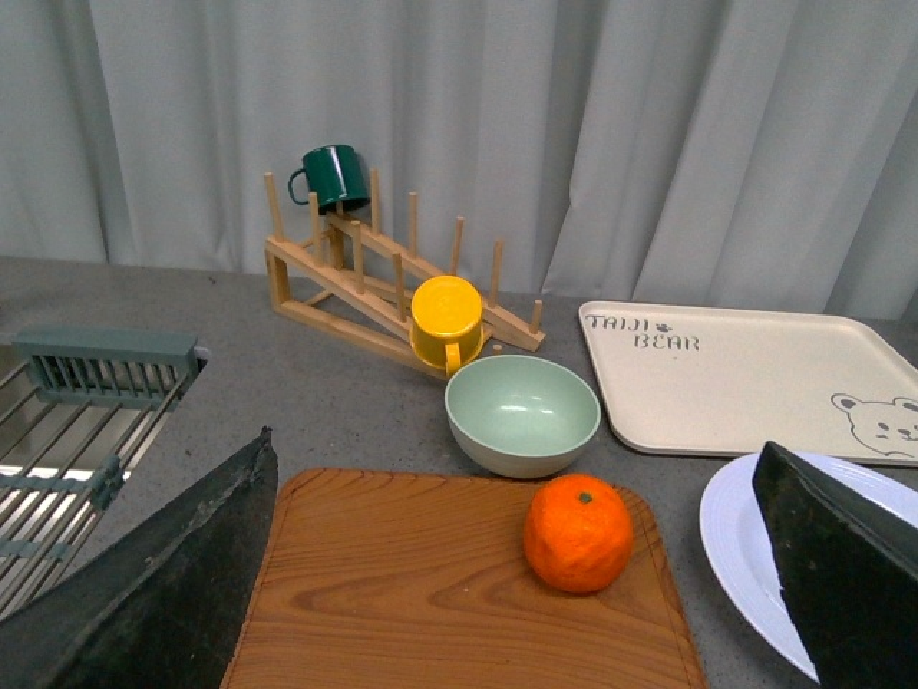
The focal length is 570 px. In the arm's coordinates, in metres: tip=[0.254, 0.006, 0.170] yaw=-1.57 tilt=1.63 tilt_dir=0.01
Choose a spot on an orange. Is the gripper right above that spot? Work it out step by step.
Orange: pixel (578, 534)
Spot straight below the gripper: below the image
Gap right in the image ≈ 0.073 m
Gap up in the image ≈ 0.193 m
Image right, in the arm's axes = (cos(yaw), sin(yaw)) = (cos(-1.57), sin(-1.57)) = (0.001, -1.000)
Image up, in the arm's axes = (-sin(yaw), cos(yaw)) = (1.000, 0.001)
Move = gap right × image right + gap up × image up = 0.073 × (0.001, -1.000) + 0.193 × (1.000, 0.001) = (0.193, -0.073) m
Target = tip + move = (0.254, 0.006) + (0.193, -0.073) = (0.447, -0.067) m
Length of the move = √(0.193² + (-0.073)²) = 0.206 m
Lined up (within 0.02 m)? 0.206 ≥ 0.02, so no
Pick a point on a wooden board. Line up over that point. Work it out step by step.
Wooden board: pixel (402, 574)
Spot straight below the gripper: below the image
Gap right in the image ≈ -0.043 m
Gap up in the image ≈ 0.211 m
Image right, in the arm's axes = (cos(yaw), sin(yaw)) = (cos(-1.57), sin(-1.57)) = (0.001, -1.000)
Image up, in the arm's axes = (-sin(yaw), cos(yaw)) = (1.000, 0.001)
Move = gap right × image right + gap up × image up = -0.043 × (0.001, -1.000) + 0.211 × (1.000, 0.001) = (0.211, 0.043) m
Target = tip + move = (0.254, 0.006) + (0.211, 0.043) = (0.465, 0.049) m
Length of the move = √(0.211² + 0.043²) = 0.215 m
Lined up before the move (within 0.02 m)? 0.215 ≥ 0.02, so no
